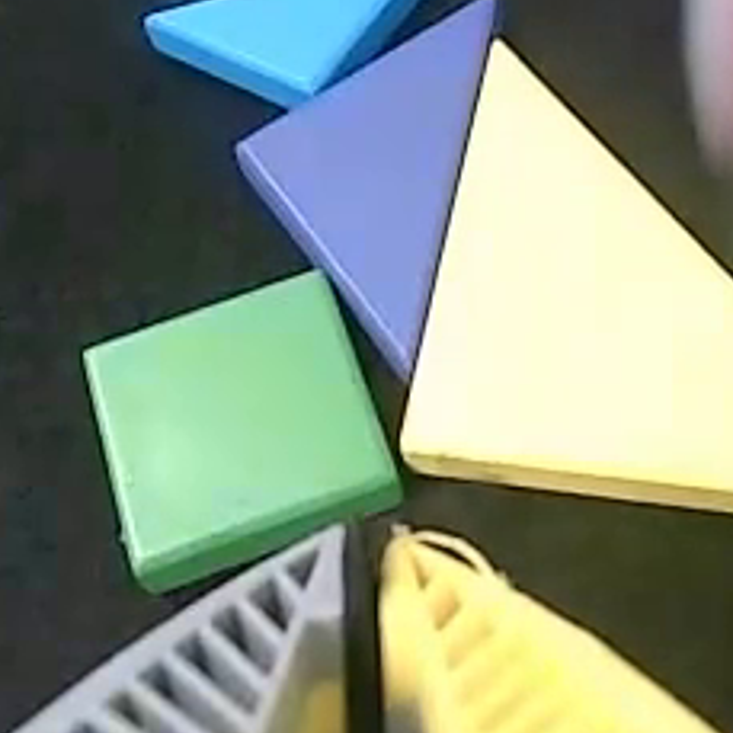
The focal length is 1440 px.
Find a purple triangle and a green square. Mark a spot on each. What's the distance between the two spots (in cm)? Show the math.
Purple triangle: at (379, 155), depth ≈ 20.0 cm
Green square: at (238, 424), depth ≈ 18.2 cm
Offset across the image ≈ 4.0 cm
Depth offset = 20.0 − 18.2 = 1.8 cm
Total distance = √(offset across the image² + depth offset²) = √(4.0² + 1.8²) = 4.4 cm
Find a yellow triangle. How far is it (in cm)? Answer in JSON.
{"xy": [612, 337], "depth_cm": 18.0}
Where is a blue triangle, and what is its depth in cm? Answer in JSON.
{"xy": [302, 24], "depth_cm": 21.4}
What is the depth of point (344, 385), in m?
0.182
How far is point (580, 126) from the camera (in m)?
0.196
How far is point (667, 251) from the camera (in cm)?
18.4
